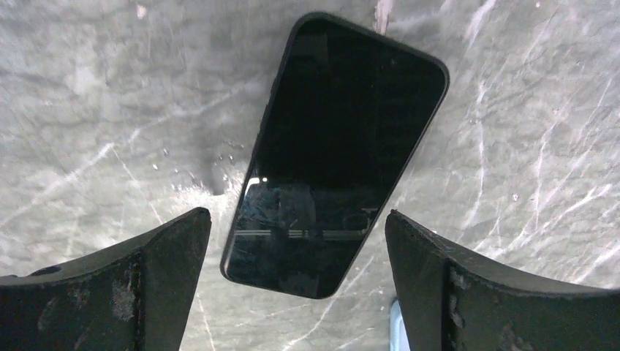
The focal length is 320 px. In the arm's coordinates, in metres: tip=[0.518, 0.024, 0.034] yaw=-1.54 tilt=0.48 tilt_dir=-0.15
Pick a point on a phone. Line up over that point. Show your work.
Phone: pixel (360, 87)
Spot straight below the gripper: (295, 202)
Gap right in the image ≈ 0.028 m
Gap up in the image ≈ 0.057 m
Image right, in the arm's axes = (cos(yaw), sin(yaw)) = (cos(-1.54), sin(-1.54)) = (0.031, -1.000)
Image up, in the arm's axes = (-sin(yaw), cos(yaw)) = (1.000, 0.031)
Move = gap right × image right + gap up × image up = 0.028 × (0.031, -1.000) + 0.057 × (1.000, 0.031) = (0.058, -0.026) m
Target = tip + move = (0.518, 0.024) + (0.058, -0.026) = (0.576, -0.002) m
Distance to move = √(0.058² + (-0.026)²) = 0.064 m
Lined up already (within 0.02 m)? 0.064 ≥ 0.02, so no
